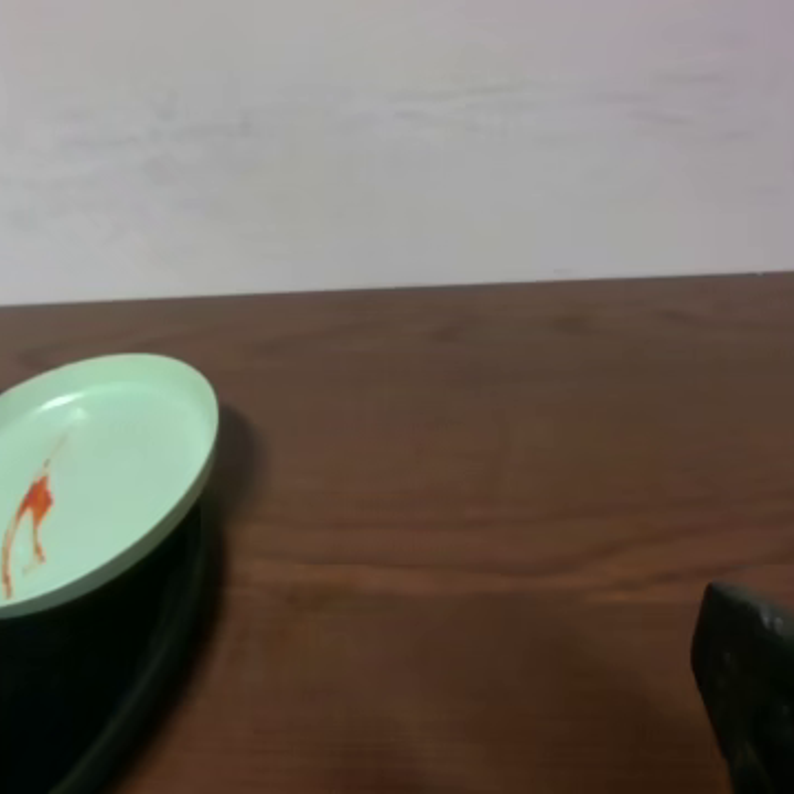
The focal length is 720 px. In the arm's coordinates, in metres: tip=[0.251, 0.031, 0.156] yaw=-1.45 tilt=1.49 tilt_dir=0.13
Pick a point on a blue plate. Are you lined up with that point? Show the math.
Blue plate: pixel (49, 486)
Spot straight below the gripper: below the picture
Gap right in the picture ≈ -0.159 m
Gap up in the picture ≈ 0.242 m
Picture right, in the arm's axes = (cos(yaw), sin(yaw)) = (cos(-1.45), sin(-1.45)) = (0.121, -0.993)
Picture up, in the arm's axes = (-sin(yaw), cos(yaw)) = (0.993, 0.121)
Move = gap right * picture right + gap up * picture up = -0.159 * (0.121, -0.993) + 0.242 * (0.993, 0.121) = (0.221, 0.187) m
Target = tip + move = (0.251, 0.031) + (0.221, 0.187) = (0.472, 0.218) m
Distance to move = sqrt(0.221^2 + 0.187^2) = 0.289 m
Lined up (within 0.02 m)? 0.289 >= 0.02, so no
